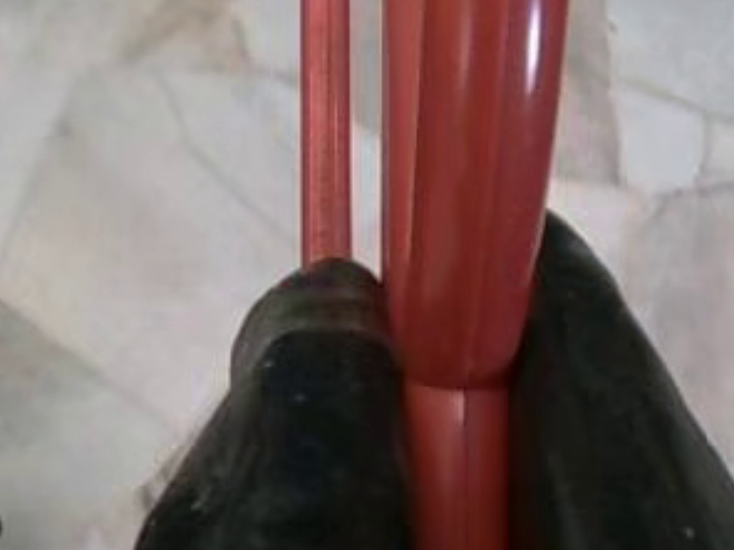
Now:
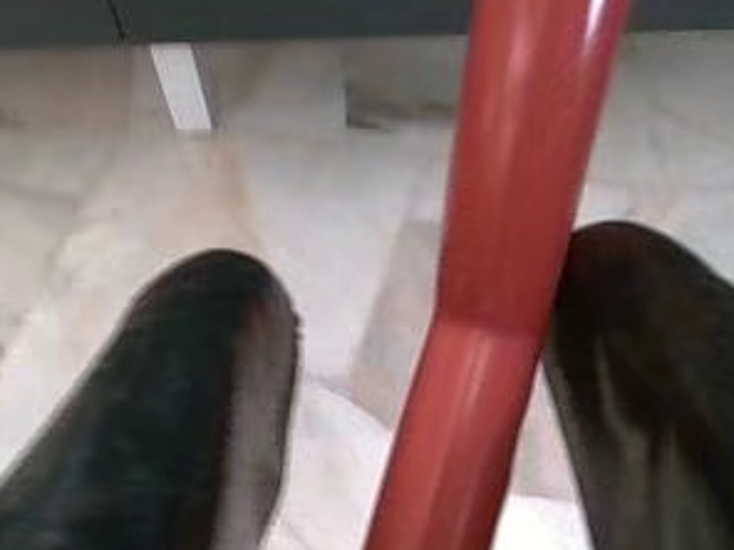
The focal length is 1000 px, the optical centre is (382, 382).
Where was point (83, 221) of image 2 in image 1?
out of view
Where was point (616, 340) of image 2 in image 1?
on the gripper
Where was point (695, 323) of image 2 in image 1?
on the gripper
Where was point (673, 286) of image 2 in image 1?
on the gripper
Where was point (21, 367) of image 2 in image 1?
out of view
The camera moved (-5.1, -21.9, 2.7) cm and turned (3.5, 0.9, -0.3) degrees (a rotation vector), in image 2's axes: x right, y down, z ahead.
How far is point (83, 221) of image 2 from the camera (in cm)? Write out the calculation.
Match in image 1: out of view, so can't triangulate
Depth: about 96.8 cm
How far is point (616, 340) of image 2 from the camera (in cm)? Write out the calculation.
Match in image 1: it moves with the camera, so can't triangulate
Depth: about 8.3 cm
